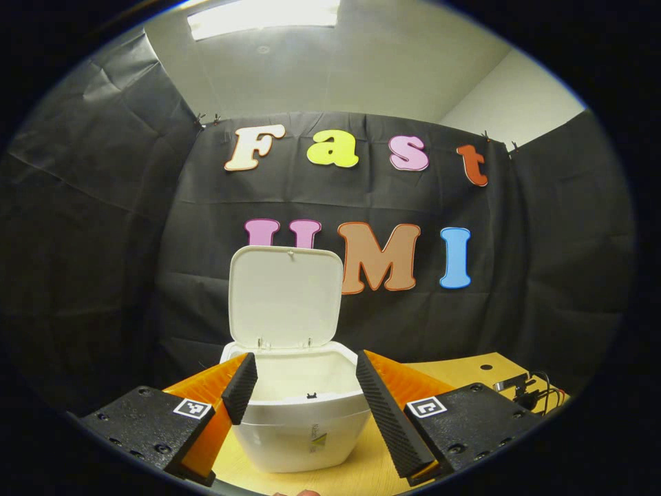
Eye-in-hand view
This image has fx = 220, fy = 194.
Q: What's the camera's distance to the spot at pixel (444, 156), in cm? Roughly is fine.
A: The camera sees the spot at pixel (444, 156) at a depth of 83 cm.
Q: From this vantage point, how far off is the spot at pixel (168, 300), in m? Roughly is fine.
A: The range from the camera to the spot at pixel (168, 300) is 0.71 m.
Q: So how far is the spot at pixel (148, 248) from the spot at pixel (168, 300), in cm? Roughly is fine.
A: The straight-line distance between the spot at pixel (148, 248) and the spot at pixel (168, 300) is 27 cm.
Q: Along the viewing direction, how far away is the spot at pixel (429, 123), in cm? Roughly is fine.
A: In camera coordinates, the spot at pixel (429, 123) has a depth of 86 cm.
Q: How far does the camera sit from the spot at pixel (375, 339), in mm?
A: Along the camera's viewing axis, the spot at pixel (375, 339) is 778 mm out.
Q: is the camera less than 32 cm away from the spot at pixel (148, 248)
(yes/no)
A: no
